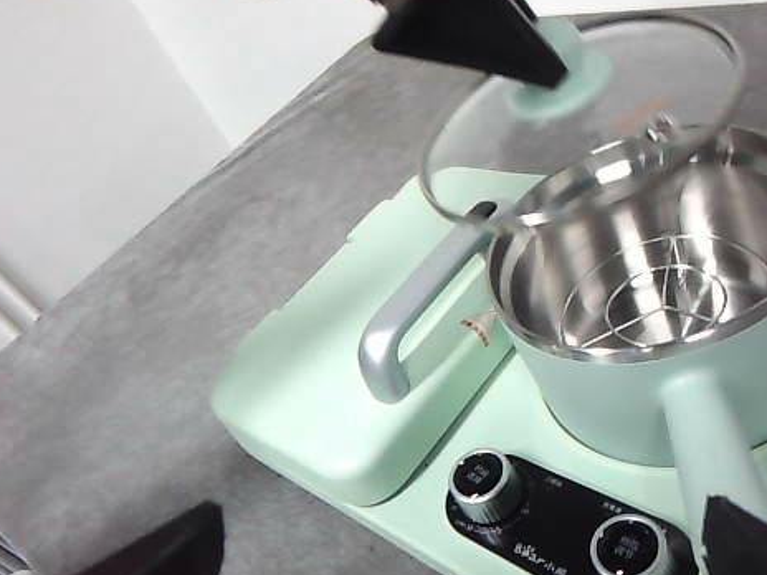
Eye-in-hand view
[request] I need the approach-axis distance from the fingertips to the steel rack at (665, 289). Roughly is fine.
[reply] around 0.23 metres
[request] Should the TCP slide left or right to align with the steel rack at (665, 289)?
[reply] right
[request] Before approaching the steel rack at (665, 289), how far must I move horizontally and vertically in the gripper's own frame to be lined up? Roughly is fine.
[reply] right 0.09 metres, down 0.03 metres
